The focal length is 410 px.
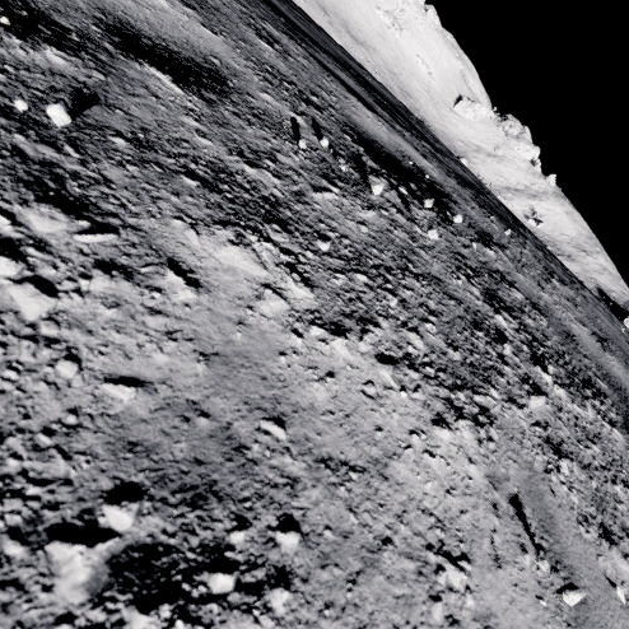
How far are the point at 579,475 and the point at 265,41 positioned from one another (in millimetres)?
2483

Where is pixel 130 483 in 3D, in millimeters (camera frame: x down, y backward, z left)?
(235, -561, 257)

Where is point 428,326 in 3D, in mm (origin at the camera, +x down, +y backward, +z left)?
(39, -1351, -373)

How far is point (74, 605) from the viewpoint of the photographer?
46cm

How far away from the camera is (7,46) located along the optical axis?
919 mm

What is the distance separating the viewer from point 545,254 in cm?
478

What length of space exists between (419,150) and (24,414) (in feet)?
11.1

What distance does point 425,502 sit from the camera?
87 centimetres

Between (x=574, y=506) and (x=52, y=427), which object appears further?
(x=574, y=506)

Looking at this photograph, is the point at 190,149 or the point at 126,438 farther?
the point at 190,149

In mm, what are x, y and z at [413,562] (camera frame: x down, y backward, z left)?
(462, -766, -183)

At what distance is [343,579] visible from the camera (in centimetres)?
66

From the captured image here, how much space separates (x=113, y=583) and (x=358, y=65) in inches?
273

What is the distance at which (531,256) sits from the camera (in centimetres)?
354

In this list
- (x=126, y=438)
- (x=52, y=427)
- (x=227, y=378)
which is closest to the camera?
(x=52, y=427)

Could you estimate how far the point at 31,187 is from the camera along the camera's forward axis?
740 millimetres

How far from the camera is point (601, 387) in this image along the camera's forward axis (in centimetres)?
234

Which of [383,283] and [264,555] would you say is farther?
[383,283]

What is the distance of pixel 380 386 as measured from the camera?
101 centimetres

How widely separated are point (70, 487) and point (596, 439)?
196cm

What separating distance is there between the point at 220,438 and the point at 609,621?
42.1 inches

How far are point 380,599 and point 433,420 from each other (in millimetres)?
464

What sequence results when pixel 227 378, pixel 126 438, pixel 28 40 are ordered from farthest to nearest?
pixel 28 40, pixel 227 378, pixel 126 438
